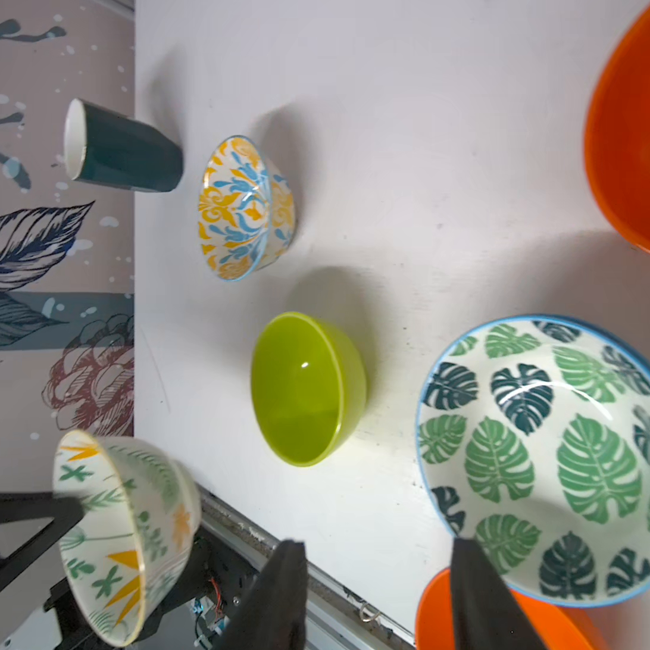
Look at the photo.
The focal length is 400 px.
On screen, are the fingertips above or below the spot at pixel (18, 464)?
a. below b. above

a

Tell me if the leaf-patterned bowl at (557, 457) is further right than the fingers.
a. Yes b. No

a

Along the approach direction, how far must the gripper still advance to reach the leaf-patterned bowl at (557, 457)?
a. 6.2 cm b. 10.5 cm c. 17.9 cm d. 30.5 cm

b

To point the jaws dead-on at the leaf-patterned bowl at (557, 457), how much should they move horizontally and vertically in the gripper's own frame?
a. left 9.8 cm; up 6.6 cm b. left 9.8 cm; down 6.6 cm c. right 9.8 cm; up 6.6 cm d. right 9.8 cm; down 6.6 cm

d

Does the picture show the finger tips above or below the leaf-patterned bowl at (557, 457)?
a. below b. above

a

